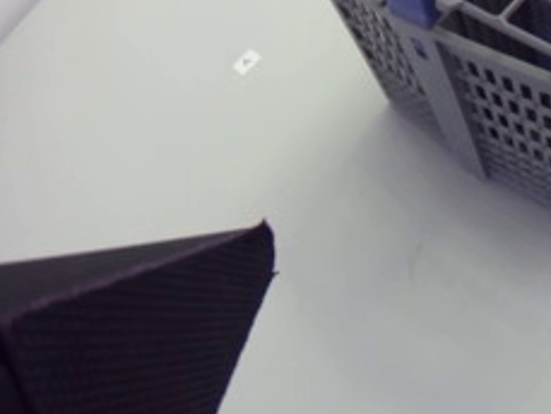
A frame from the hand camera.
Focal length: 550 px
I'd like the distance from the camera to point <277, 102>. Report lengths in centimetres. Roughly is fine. Roughly 34 cm from the viewpoint.
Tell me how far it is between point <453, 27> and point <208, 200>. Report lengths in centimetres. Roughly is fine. roughly 21 cm
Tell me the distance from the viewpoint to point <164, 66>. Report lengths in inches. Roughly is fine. About 16 in.
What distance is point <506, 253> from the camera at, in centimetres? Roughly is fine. Estimated at 24 cm.
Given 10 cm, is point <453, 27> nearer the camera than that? No
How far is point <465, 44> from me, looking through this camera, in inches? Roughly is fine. It's roughly 6 in from the lens.
